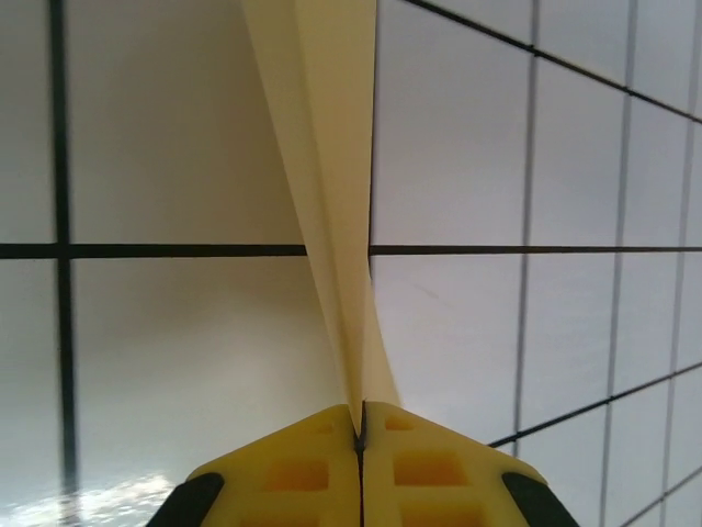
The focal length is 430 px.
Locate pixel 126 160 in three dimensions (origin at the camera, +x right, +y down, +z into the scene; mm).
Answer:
(-63, -30, 121)

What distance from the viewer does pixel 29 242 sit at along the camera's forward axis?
0.110 meters

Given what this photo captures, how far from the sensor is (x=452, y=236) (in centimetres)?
19.4

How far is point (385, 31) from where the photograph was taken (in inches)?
6.53

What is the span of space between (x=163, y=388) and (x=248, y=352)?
2.8 centimetres

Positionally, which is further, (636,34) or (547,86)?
(636,34)

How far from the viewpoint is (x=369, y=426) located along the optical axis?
0.077 m

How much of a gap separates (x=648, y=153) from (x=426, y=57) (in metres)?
0.209

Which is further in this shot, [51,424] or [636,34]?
[636,34]

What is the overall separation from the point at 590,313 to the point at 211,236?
23.5 cm

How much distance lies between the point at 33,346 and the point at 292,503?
0.093 m

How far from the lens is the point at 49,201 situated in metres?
0.112

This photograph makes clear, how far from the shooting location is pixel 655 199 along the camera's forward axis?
12.00 inches

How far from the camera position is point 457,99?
0.624 feet

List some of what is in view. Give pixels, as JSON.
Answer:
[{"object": "paper plane", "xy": [329, 165]}]

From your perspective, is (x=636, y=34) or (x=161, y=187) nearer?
(x=161, y=187)

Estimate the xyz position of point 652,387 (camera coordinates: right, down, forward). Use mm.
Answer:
(228, 90, 324)

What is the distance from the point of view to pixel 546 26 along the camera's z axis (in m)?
0.221
